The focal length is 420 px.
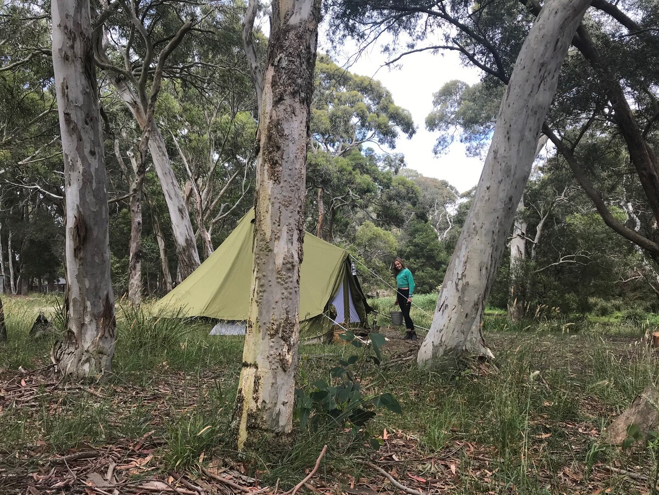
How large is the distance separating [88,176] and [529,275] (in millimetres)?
11723

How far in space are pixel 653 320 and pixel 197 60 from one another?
51.6 ft

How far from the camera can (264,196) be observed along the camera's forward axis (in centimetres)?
203

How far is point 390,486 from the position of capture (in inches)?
78.0

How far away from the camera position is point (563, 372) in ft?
12.2

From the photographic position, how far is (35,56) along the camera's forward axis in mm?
8438

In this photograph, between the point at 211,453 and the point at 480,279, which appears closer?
the point at 211,453

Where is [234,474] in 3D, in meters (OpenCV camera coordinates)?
(-0.42, 1.00, 1.84)

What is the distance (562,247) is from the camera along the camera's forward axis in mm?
12859

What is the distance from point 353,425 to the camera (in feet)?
7.23

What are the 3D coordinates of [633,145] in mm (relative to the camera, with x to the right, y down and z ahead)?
(5181, -1736, 7105)

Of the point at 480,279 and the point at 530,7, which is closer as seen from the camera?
the point at 480,279

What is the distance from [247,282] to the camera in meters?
6.41

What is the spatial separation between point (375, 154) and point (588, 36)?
56.2 feet

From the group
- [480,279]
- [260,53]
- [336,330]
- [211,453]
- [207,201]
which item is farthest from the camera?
[207,201]

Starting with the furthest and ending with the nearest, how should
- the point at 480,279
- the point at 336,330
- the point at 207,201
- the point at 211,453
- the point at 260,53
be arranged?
1. the point at 207,201
2. the point at 260,53
3. the point at 336,330
4. the point at 480,279
5. the point at 211,453

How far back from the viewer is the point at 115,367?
135 inches

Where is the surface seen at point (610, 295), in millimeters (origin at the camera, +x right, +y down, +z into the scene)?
(8656, 1478, 12820)

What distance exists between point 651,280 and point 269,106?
1565cm

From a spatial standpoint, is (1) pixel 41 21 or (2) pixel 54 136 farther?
(2) pixel 54 136

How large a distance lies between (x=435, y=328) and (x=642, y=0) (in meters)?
9.13

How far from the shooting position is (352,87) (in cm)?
2178

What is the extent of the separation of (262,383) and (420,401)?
1566 mm
